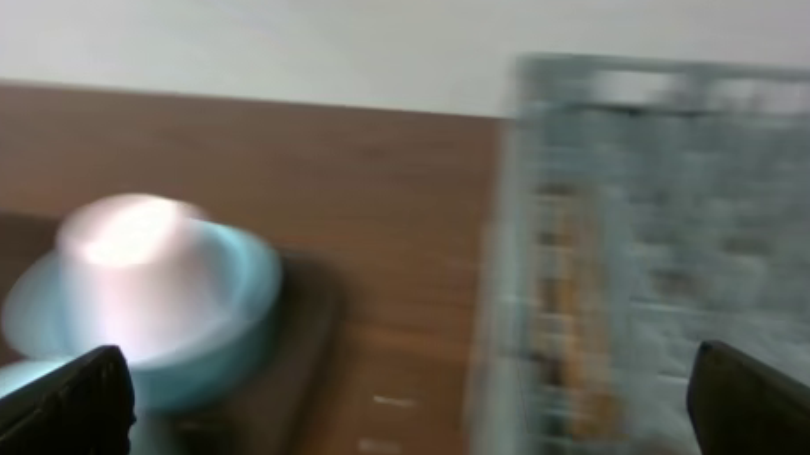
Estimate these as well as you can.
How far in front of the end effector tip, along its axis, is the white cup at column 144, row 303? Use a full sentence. Along the tool axis, the white cup at column 144, row 303 sits beyond the tool tip by 144 mm.
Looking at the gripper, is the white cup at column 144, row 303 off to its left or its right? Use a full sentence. Compared with the jaws, the white cup at column 144, row 303 is off to the left.
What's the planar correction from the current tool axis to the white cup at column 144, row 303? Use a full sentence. The gripper should go 117 mm to the left and 89 mm down.
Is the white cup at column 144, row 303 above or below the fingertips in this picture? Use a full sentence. The white cup at column 144, row 303 appears above the fingertips in the picture.
